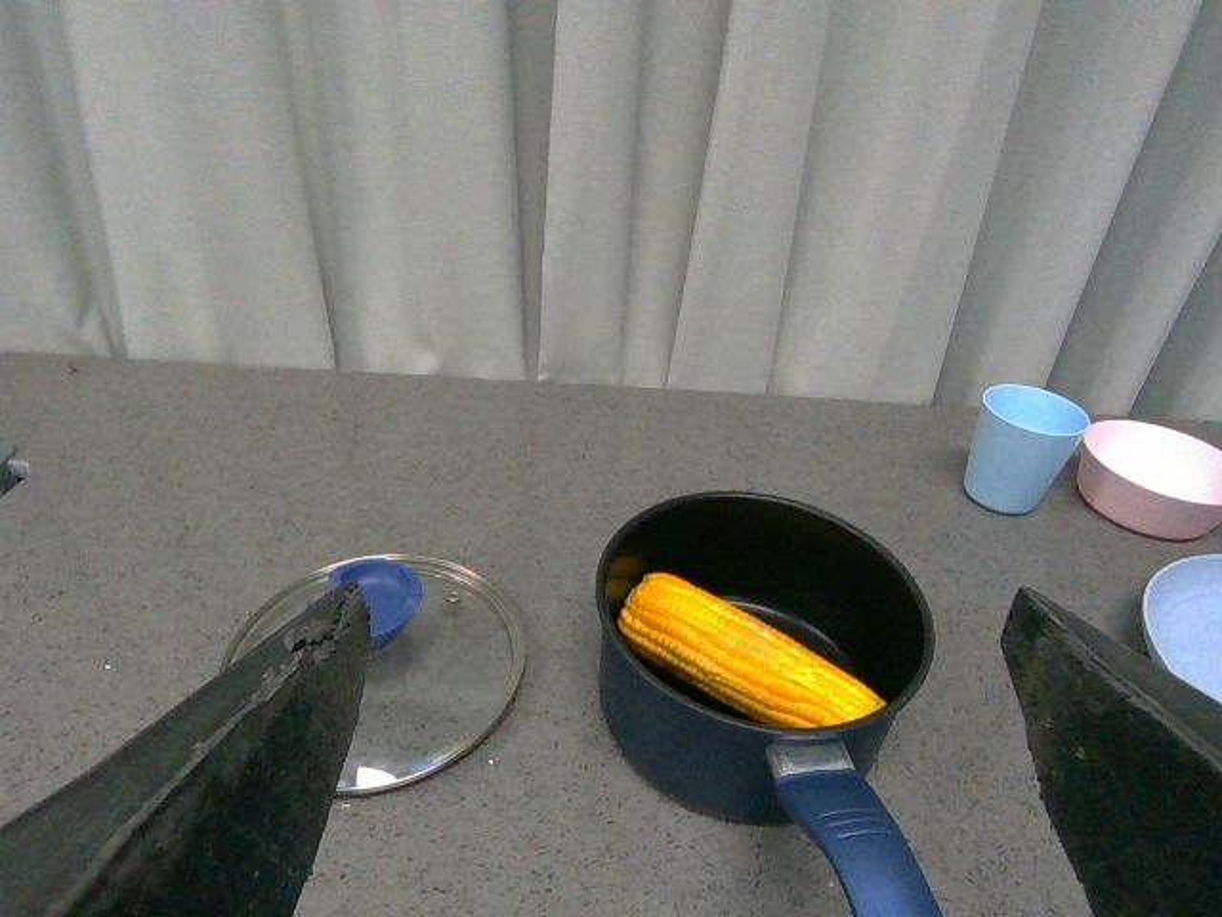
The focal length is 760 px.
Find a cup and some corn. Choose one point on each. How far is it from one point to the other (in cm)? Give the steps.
Cup: at (1028, 428), depth ≈ 55.6 cm
Corn: at (680, 629), depth ≈ 39.2 cm
Difference in the image plane ≈ 29.3 cm
Depth difference = 55.6 - 39.2 = 16.4 cm
Total distance = √(difference in the image plane² + depth difference²) = √(29.3² + 16.4²) = 33.6 cm
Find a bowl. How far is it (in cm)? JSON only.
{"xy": [1169, 467], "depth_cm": 63.3}
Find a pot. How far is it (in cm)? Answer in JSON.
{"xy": [774, 554], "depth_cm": 46.2}
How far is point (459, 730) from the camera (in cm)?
40.2
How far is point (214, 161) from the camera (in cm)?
62.5
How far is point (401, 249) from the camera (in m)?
0.68
